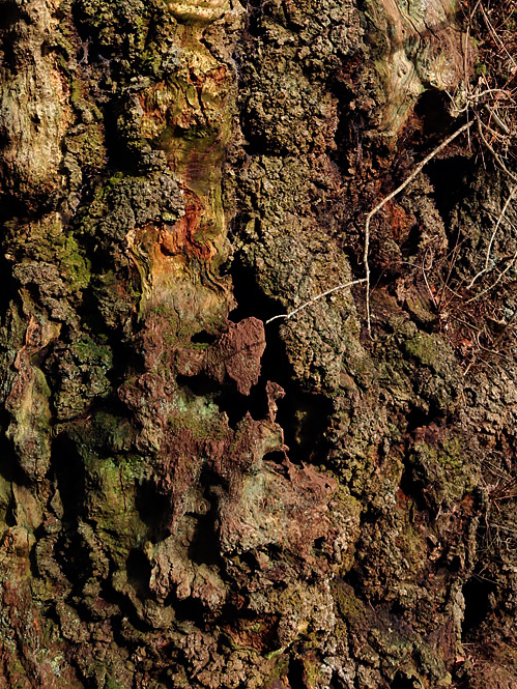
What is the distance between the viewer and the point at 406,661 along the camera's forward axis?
321 cm

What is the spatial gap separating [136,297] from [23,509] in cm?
89

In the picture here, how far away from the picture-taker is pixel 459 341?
397 cm

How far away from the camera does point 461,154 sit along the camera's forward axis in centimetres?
389

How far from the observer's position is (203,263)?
10.1 feet

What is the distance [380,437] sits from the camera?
3.24 meters

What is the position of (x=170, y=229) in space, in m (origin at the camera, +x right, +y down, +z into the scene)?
(-0.33, -0.44, 3.03)

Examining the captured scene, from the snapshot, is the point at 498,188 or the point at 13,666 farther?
the point at 498,188

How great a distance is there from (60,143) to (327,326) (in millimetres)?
1239

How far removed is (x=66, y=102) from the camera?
9.87ft

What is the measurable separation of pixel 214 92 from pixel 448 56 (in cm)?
122

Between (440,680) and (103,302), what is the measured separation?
1963mm

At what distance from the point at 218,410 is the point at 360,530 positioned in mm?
796

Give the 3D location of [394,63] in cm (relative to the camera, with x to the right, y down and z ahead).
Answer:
(58, -121, 341)

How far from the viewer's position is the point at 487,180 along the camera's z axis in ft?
13.3

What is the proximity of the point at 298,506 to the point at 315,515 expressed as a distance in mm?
79

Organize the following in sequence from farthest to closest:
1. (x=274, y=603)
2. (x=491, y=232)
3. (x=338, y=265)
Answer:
1. (x=491, y=232)
2. (x=338, y=265)
3. (x=274, y=603)

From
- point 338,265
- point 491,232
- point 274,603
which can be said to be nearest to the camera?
point 274,603

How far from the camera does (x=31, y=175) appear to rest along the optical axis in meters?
2.94

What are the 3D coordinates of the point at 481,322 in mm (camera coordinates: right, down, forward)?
(1087, -111, 4010)

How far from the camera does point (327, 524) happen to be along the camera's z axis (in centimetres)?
292

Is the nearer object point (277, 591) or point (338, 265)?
point (277, 591)
